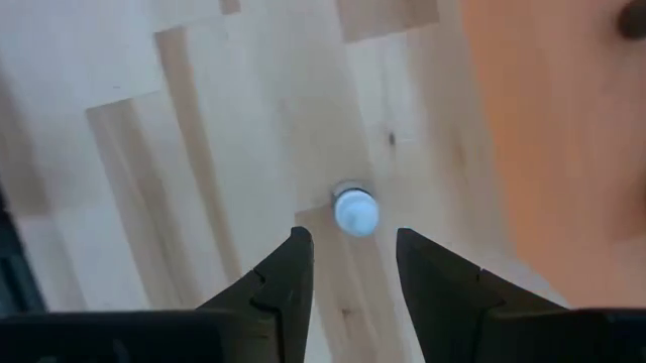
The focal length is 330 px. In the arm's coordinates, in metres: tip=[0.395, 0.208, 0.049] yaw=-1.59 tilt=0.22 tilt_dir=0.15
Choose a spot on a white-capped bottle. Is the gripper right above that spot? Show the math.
White-capped bottle: at (355, 213)
Spot straight below the gripper: (352, 221)
Error right in the picture ≈ 0.001 m
Error up in the picture ≈ 0.004 m
Picture right, in the arm's axes = (cos(yaw), sin(yaw)) = (cos(-1.59), sin(-1.59)) = (-0.019, -1.000)
Picture up, in the arm's axes = (-sin(yaw), cos(yaw)) = (1.000, -0.019)
Move = error right · picture right + error up · picture up = 0.001 · (-0.019, -1.000) + 0.004 · (1.000, -0.019) = (0.004, -0.001) m
New position = tip + move = (0.395, 0.208) + (0.004, -0.001) = (0.399, 0.207) m
Distance to move = √(0.004² + (-0.001)²) = 0.004 m
Lined up (within 0.02 m)? 0.004 < 0.02, so yes
